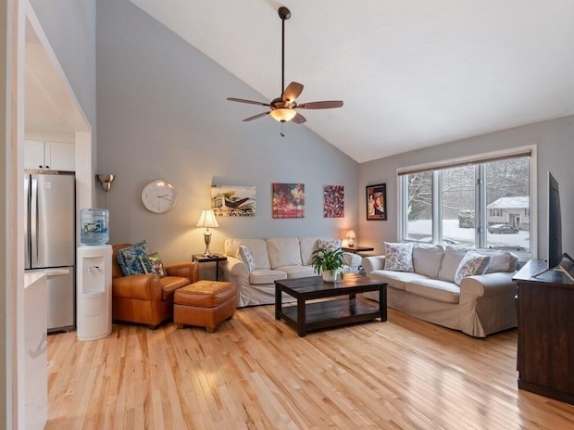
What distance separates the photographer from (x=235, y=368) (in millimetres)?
2619

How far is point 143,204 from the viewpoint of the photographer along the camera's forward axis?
450 cm

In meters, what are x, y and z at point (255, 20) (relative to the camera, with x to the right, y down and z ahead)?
(-0.38, -2.32, 3.72)

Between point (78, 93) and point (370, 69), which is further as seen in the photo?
point (370, 69)

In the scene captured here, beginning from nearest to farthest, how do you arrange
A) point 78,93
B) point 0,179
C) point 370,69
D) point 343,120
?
point 0,179 < point 78,93 < point 370,69 < point 343,120

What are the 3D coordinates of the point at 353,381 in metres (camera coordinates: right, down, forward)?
(0.51, 1.27, 2.40)

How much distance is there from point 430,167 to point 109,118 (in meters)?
4.67

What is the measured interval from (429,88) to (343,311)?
2.80m

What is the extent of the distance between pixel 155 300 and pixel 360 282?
2.38 m

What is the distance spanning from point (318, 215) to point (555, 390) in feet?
13.2

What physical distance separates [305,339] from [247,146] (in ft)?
10.6

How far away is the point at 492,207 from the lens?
3.98m

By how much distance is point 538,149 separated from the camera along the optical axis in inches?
135

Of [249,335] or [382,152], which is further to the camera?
[382,152]

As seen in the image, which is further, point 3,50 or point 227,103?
point 227,103

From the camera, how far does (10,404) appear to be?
1.14 metres

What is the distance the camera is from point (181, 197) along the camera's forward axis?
4.75 meters

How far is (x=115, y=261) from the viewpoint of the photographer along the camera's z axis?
12.4ft

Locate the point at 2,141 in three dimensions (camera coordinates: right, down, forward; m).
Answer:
(-1.02, -0.26, 1.11)

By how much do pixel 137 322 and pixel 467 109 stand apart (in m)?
4.55

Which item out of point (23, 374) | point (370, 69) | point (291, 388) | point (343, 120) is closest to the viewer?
point (23, 374)

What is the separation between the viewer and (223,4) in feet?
12.1

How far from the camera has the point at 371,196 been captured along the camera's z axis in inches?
230
